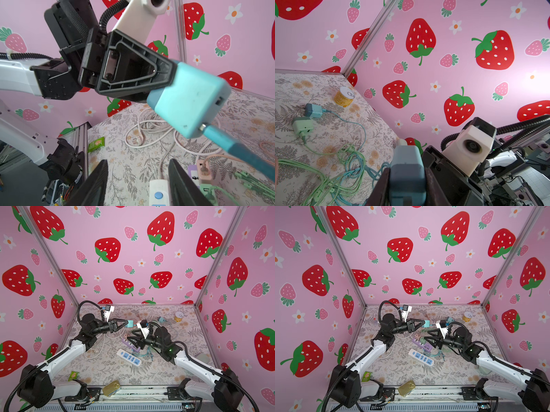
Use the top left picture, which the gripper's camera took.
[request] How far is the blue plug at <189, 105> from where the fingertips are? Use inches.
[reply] It measures 2.4in.
